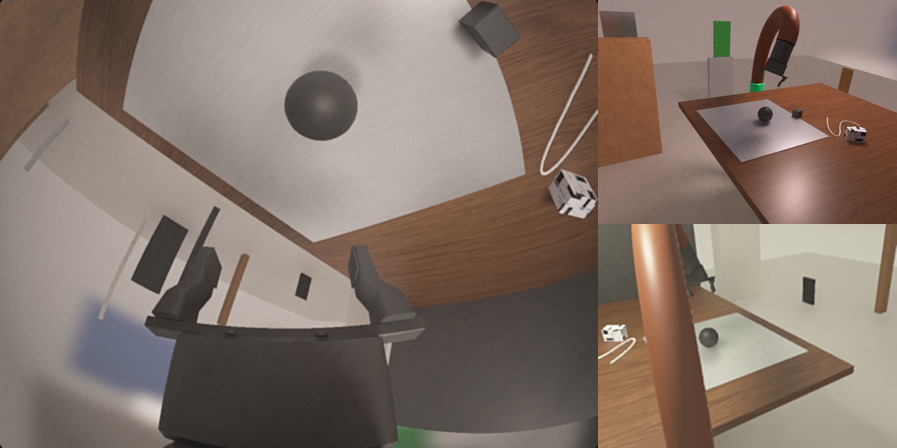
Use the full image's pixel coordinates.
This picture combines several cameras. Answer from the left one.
Question: What's the as-the-crow-flies distance from the block seen at (482, 38) to the ball seen at (321, 106), in cm?
Answer: roughly 15 centimeters

Question: What's the as-the-crow-flies distance from the surface at (224, 230) to the surface at (432, 190), in cm?
Answer: roughly 237 centimeters

Question: What's the as-the-crow-flies distance from the surface at (461, 185) to the surface at (484, 66), in cm?
Answer: roughly 16 centimeters

Question: What's the as-the-crow-flies distance from the surface at (479, 269) to the surface at (165, 13), in cm?
Answer: roughly 70 centimeters

Question: depth of the ball seen at (321, 106)
Use cm.
Answer: roughly 16 centimeters

Question: Need the farther of the block seen at (482, 38) and the surface at (461, 185) from the camera.
Answer: the surface at (461, 185)

